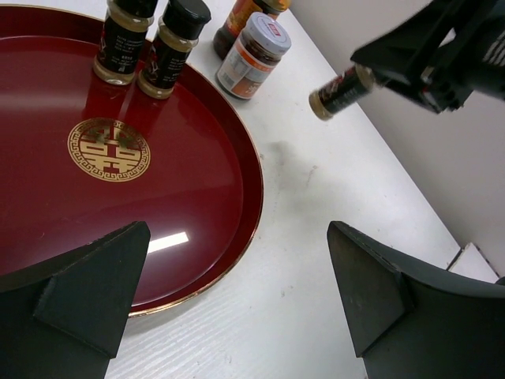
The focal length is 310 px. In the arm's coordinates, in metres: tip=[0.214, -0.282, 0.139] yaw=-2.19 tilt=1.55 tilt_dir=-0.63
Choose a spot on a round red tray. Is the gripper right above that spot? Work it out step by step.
Round red tray: at (99, 157)
Where the gripper would land: (155, 299)
Offset right in the picture ≈ -0.071 m
Offset up in the picture ≈ 0.110 m
Picture right, in the arm's axes = (cos(yaw), sin(yaw)) = (cos(-2.19), sin(-2.19)) = (-0.580, -0.814)
Picture up, in the arm's axes = (-sin(yaw), cos(yaw)) = (0.814, -0.580)
Move = offset right * picture right + offset up * picture up = -0.071 * (-0.580, -0.814) + 0.110 * (0.814, -0.580) = (0.131, -0.006) m
New position = tip + move = (0.214, -0.282) + (0.131, -0.006) = (0.345, -0.288) m
Length of the move = sqrt(0.131^2 + (-0.006)^2) = 0.131 m
Lined up (within 0.02 m)? 0.131 >= 0.02, so no
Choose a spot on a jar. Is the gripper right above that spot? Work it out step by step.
Jar: at (260, 46)
Where the gripper would land: (155, 299)
Offset right in the picture ≈ 0.045 m
Offset up in the picture ≈ 0.283 m
Picture right, in the arm's axes = (cos(yaw), sin(yaw)) = (cos(-2.19), sin(-2.19)) = (-0.580, -0.814)
Picture up, in the arm's axes = (-sin(yaw), cos(yaw)) = (0.814, -0.580)
Move = offset right * picture right + offset up * picture up = 0.045 * (-0.580, -0.814) + 0.283 * (0.814, -0.580) = (0.204, -0.201) m
New position = tip + move = (0.214, -0.282) + (0.204, -0.201) = (0.418, -0.483) m
Length of the move = sqrt(0.204^2 + (-0.201)^2) = 0.286 m
Lined up (within 0.02 m)? 0.286 >= 0.02, so no
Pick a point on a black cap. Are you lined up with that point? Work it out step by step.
Black cap: at (185, 16)
Where the gripper would land: (155, 299)
Offset right in the picture ≈ -0.049 m (measured in the arm's xy plane; from this camera angle, the point appears right of the landing spot)
Offset up in the picture ≈ 0.206 m
Picture right, in the arm's axes = (cos(yaw), sin(yaw)) = (cos(-2.19), sin(-2.19)) = (-0.580, -0.814)
Picture up, in the arm's axes = (-sin(yaw), cos(yaw)) = (0.814, -0.580)
Move = offset right * picture right + offset up * picture up = -0.049 * (-0.580, -0.814) + 0.206 * (0.814, -0.580) = (0.196, -0.080) m
New position = tip + move = (0.214, -0.282) + (0.196, -0.080) = (0.410, -0.362) m
Length of the move = sqrt(0.196^2 + (-0.080)^2) = 0.212 m
Lined up (within 0.02 m)? 0.212 >= 0.02, so no
